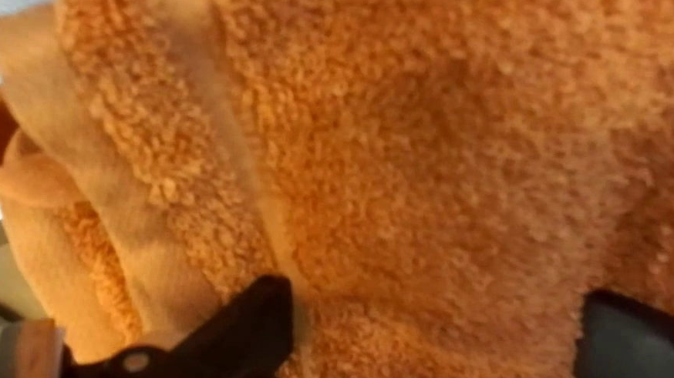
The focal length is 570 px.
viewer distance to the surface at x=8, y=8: 70.9 centimeters.
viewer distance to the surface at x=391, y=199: 12.3 centimeters.
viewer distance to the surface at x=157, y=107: 11.2 centimeters.
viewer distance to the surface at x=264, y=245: 13.0 centimeters.
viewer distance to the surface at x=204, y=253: 12.6 centimeters.
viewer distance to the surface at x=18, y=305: 27.2 centimeters.
